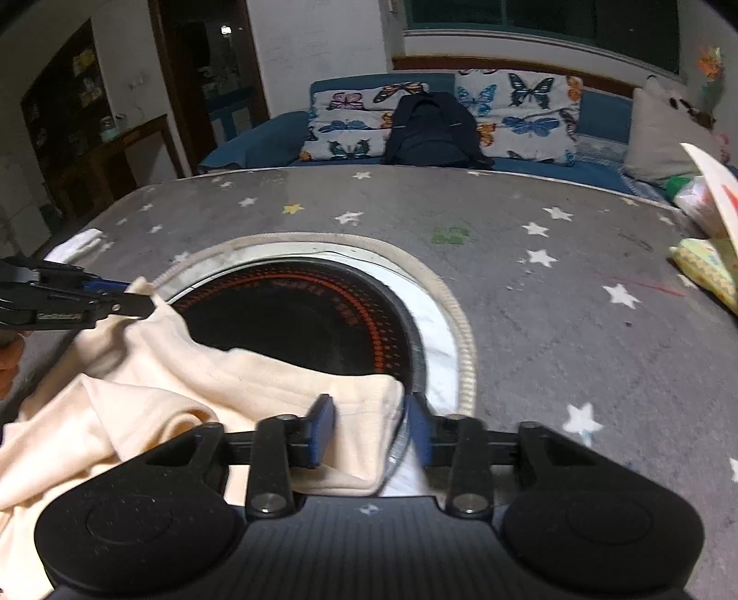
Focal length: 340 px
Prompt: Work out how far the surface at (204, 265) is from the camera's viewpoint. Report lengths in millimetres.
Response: approx. 301 mm

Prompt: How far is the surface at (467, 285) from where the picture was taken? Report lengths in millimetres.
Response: approx. 232 mm

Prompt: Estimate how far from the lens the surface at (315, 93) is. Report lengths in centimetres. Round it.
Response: approx. 151 cm

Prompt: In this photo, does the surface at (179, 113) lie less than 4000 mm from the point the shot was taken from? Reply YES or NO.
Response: YES

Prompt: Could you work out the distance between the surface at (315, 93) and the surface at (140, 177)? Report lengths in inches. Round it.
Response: approx. 79 in

